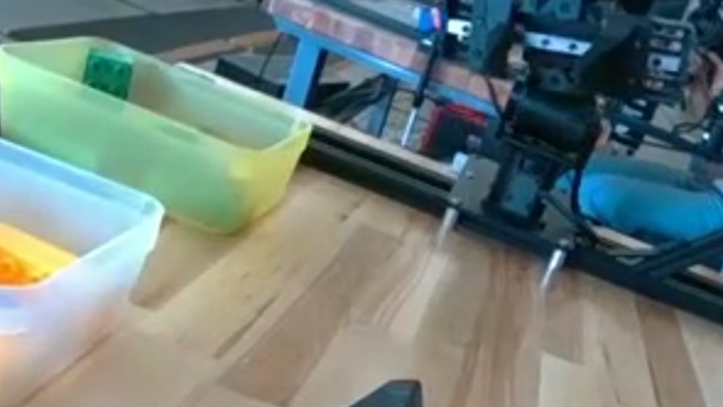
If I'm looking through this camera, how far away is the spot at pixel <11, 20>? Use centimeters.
399.9 cm
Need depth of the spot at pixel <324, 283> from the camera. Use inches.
21.6 in
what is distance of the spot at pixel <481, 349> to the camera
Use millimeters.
522 mm
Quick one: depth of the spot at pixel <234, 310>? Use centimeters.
48.2 cm
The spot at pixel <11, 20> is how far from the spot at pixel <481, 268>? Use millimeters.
3804 mm
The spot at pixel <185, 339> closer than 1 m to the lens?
Yes
